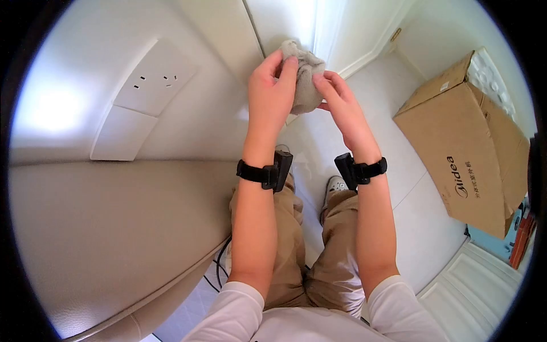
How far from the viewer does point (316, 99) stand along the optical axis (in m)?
0.264

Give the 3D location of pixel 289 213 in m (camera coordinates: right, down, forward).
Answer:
(0.031, 0.075, 0.353)

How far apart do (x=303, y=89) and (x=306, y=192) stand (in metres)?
0.781

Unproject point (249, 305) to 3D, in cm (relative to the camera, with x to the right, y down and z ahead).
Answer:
(-4.0, 20.6, 22.4)

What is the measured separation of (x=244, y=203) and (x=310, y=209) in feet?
2.111

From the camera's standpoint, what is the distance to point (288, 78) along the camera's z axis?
209 mm

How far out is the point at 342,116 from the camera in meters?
0.240

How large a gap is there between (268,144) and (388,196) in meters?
0.224

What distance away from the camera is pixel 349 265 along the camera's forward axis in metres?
0.332

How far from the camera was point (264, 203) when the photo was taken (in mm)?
275

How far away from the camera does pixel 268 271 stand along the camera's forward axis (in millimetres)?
285

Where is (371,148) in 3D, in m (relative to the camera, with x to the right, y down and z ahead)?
(0.151, -0.045, 0.241)

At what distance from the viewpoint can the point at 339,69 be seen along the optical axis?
0.583 metres

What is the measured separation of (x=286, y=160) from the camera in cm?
30.8

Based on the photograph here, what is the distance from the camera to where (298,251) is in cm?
41.4
